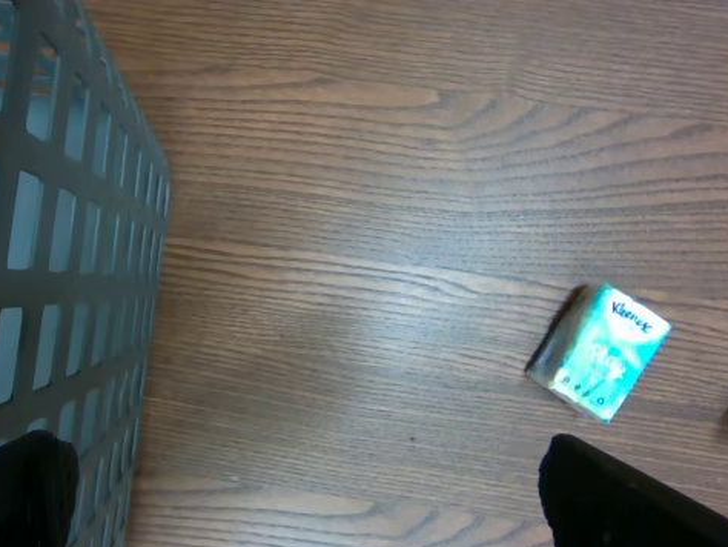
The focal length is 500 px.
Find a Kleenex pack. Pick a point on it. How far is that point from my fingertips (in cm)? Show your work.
Where the fingertips would meet: at (299, 454), depth ≈ 9.5 cm
Kleenex pack: at (601, 346), depth ≈ 30.6 cm
Forward = object depth - fingertip depth = 30.6 - 9.5 = 21.1 cm
Right of the fingertips ≈ 18.5 cm
Down from the fingertips ≈ 0.9 cm
Straight-line distance = sqrt(forward^2 + right^2 + down^2) = sqrt(21.1^2 + 18.5^2 + 0.9^2) = 28.1 cm
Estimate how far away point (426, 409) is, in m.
0.337
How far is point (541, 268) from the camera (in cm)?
33.7
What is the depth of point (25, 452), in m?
0.084
